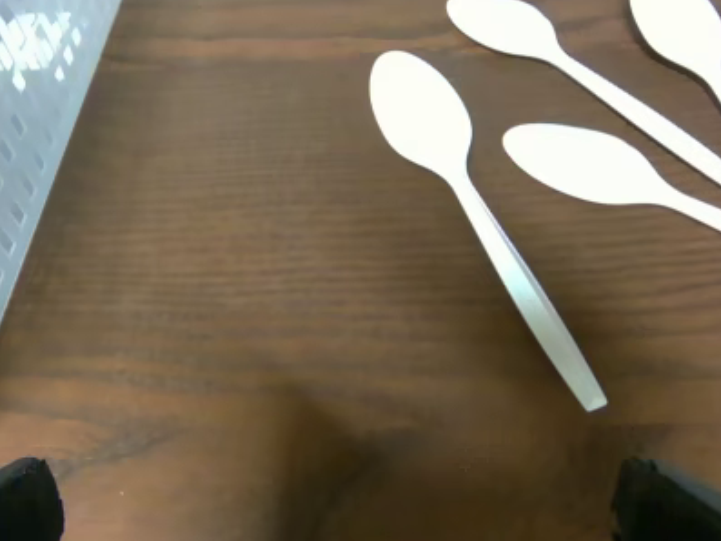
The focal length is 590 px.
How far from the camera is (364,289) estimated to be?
0.22 meters

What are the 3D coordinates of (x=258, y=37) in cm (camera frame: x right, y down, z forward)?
(-5.2, -11.8, 29.8)

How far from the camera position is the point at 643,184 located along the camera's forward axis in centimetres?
24.0

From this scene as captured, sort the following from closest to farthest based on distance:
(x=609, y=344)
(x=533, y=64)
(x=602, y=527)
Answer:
(x=602, y=527) → (x=609, y=344) → (x=533, y=64)

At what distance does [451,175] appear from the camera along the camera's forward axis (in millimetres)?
246

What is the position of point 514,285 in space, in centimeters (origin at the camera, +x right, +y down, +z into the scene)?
(5.5, 0.6, 21.7)

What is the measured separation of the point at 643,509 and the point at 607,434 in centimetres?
10.7

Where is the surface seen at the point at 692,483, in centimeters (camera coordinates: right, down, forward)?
(4.5, 2.9, 8.2)

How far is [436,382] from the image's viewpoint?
0.650 ft

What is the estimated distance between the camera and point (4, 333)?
0.691 feet

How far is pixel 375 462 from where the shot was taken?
0.604 feet

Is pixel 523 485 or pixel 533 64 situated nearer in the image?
pixel 523 485

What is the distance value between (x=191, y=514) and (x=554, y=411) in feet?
0.39

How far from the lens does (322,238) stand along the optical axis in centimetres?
23.0

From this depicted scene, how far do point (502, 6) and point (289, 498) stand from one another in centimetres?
25.6

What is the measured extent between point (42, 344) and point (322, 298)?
0.10 meters

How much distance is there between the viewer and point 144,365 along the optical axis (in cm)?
20.2

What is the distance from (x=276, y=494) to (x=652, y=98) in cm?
22.8

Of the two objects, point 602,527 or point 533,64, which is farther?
point 533,64

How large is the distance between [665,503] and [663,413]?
12.2cm

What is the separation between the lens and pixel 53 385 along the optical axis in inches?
7.84

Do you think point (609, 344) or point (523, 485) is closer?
point (523, 485)

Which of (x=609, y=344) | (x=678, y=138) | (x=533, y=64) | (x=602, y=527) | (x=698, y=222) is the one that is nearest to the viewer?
(x=602, y=527)
